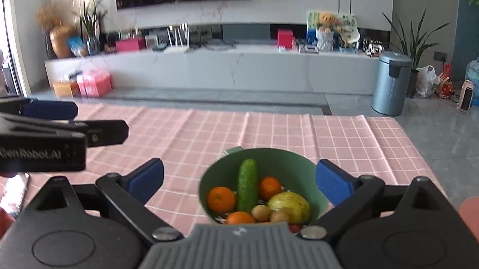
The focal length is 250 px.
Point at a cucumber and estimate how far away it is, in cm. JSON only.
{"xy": [247, 183], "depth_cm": 38.3}
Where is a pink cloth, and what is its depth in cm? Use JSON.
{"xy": [210, 130], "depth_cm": 65.0}
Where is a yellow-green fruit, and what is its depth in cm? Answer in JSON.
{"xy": [291, 205], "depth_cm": 33.8}
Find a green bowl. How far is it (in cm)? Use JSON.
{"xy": [278, 157], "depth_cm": 43.0}
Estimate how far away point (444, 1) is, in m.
1.55
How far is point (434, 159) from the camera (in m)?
1.03
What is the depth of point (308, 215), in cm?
34.3
